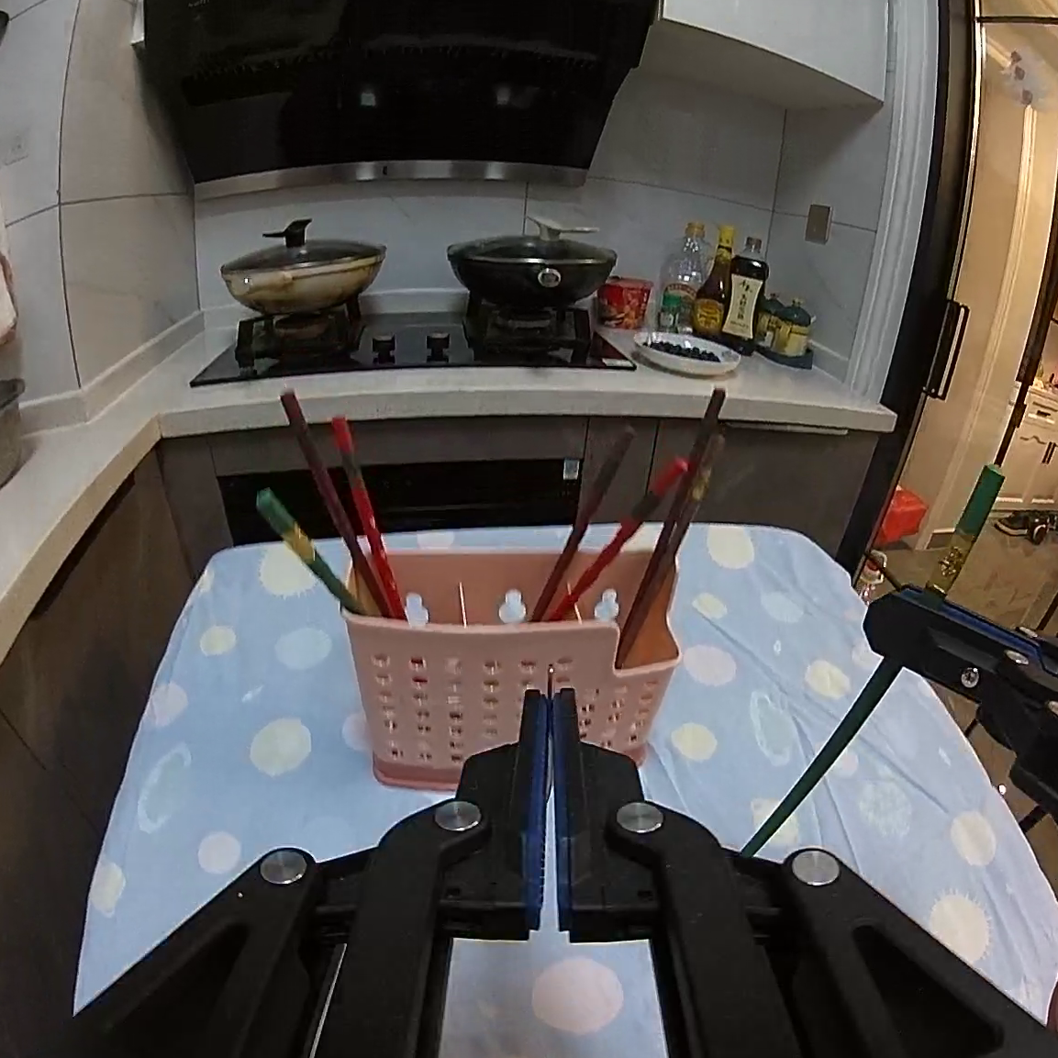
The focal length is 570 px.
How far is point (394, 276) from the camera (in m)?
1.17
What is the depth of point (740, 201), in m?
1.21
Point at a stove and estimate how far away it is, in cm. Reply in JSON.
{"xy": [337, 341], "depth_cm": 92.7}
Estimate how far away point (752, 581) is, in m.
0.57
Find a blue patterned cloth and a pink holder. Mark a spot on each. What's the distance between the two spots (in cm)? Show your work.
Blue patterned cloth: at (250, 759), depth ≈ 33.5 cm
Pink holder: at (444, 684), depth ≈ 28.8 cm
Offset across the image ≈ 16.9 cm
Depth offset = 33.5 - 28.8 = 4.7 cm
Straight-line distance = sqrt(offset across the image^2 + depth offset^2) = sqrt(16.9^2 + 4.7^2) = 17.5 cm
